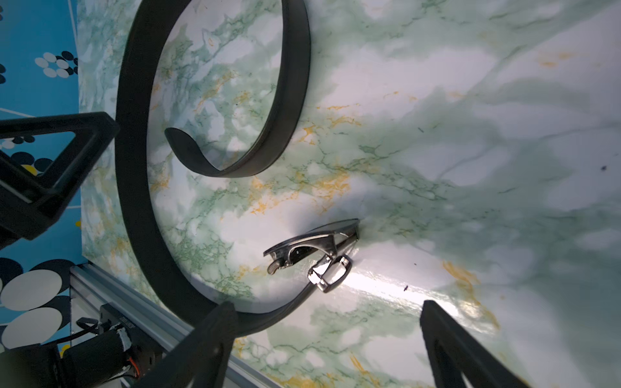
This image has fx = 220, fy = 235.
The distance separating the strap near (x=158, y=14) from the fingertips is 0.35 metres.
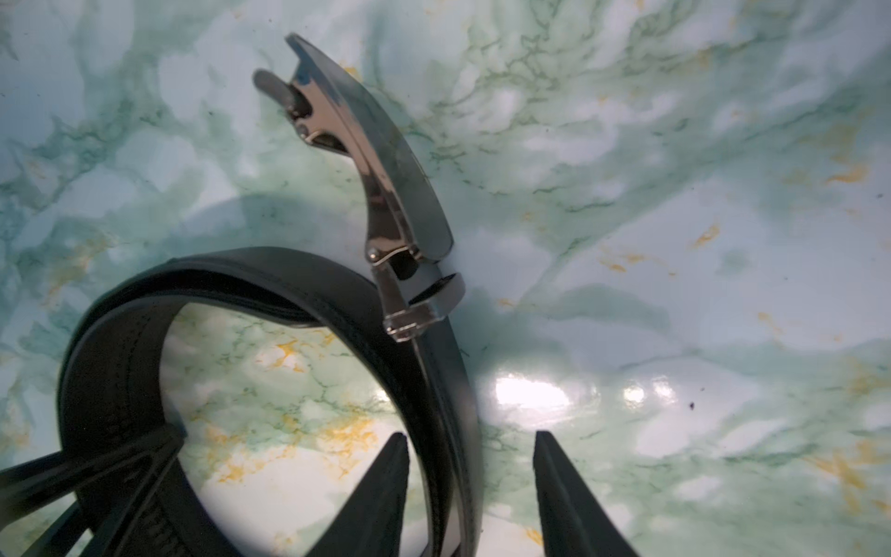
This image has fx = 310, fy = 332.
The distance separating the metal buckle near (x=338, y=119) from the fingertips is 0.10 metres.
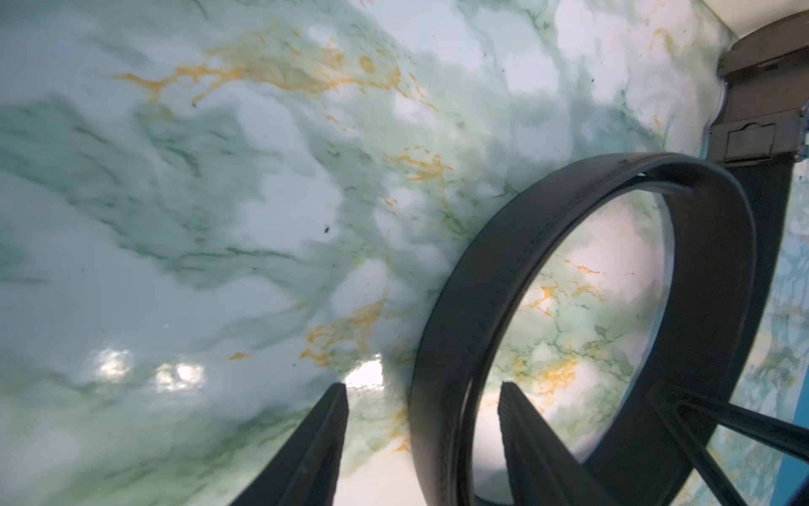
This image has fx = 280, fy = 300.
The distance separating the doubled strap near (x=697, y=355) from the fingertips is 0.20 metres.
